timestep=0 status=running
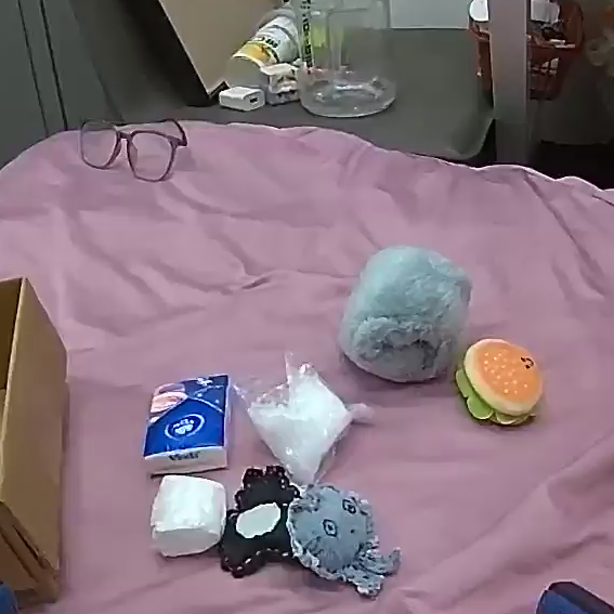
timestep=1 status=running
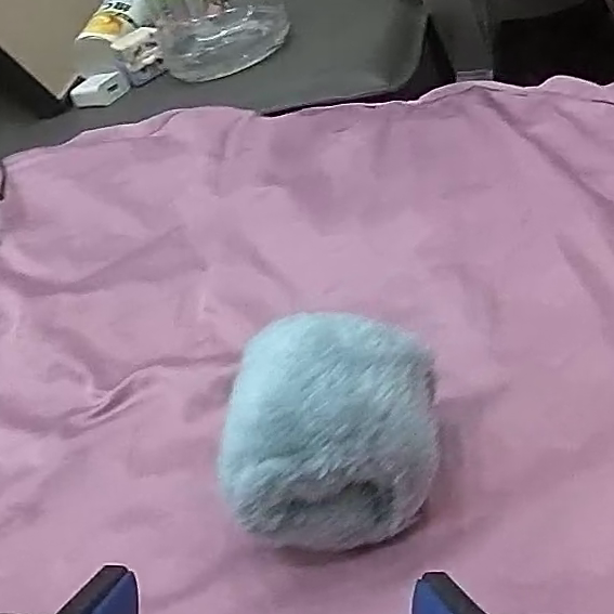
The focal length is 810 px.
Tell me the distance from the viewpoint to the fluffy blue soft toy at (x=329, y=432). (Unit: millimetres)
265 mm
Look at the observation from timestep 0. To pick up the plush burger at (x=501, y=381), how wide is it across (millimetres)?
59 mm
